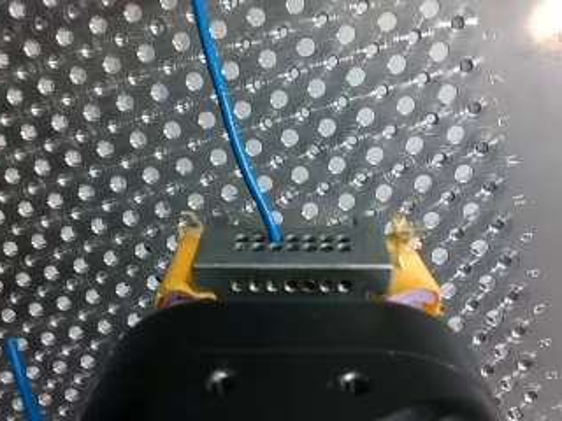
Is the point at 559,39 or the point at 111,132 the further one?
the point at 111,132

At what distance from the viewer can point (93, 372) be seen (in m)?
0.330

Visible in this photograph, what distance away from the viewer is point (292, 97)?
267mm

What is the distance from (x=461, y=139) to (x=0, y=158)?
0.252m

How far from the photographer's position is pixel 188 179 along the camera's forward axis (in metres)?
0.288

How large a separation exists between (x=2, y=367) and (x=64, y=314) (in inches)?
2.48

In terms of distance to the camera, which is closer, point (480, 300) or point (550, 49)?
point (550, 49)

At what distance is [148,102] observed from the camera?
28.1 centimetres

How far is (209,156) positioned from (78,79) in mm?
81

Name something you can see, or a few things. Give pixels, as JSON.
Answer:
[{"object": "connector", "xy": [288, 251]}]

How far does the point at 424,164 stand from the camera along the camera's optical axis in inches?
10.42

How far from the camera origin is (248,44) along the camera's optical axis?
265 millimetres

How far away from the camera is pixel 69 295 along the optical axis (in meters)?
0.319

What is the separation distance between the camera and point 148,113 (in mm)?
282

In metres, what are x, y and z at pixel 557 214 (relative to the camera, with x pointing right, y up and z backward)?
(0.137, -0.002, -0.260)

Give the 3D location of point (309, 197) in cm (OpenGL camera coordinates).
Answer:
(1.5, 0.7, -27.9)

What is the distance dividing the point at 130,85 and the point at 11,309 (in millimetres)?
162
